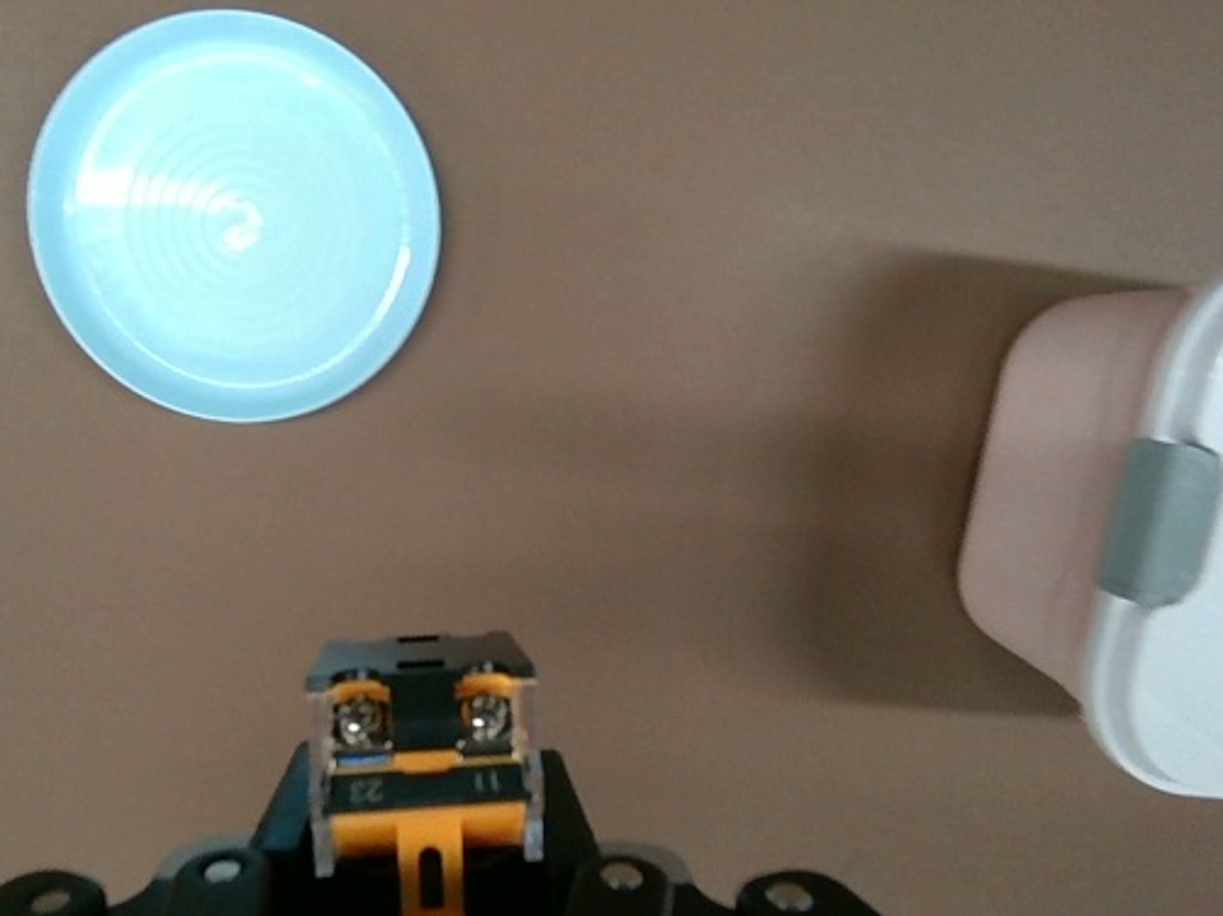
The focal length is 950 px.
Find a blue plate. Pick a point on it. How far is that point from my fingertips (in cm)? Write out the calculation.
Where the fingertips would meet: pixel (430, 830), depth ≈ 16.4 cm
Blue plate: pixel (237, 215), depth ≈ 44.9 cm
Ahead = object depth - fingertip depth = 44.9 - 16.4 = 28.5 cm
Right of the fingertips ≈ -11.0 cm
Down from the fingertips ≈ -18.5 cm
Distance = √(ahead² + right² + down²) = √(28.5² + (-11.0)² + (-18.5)²) = 35.7 cm
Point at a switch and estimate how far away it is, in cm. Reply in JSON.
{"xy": [425, 792], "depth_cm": 11.5}
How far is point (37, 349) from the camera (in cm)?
45.4
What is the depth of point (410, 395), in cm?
48.1
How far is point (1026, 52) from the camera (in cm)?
48.9
